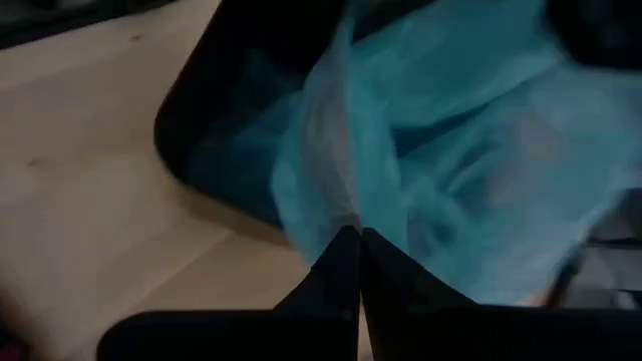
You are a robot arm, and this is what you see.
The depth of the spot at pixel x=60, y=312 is 31 centimetres.
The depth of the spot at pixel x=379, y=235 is 9 centimetres.
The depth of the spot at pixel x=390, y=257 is 8 centimetres.
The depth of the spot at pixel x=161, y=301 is 35 centimetres.
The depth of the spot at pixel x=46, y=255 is 31 centimetres.
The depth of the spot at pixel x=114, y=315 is 33 centimetres.
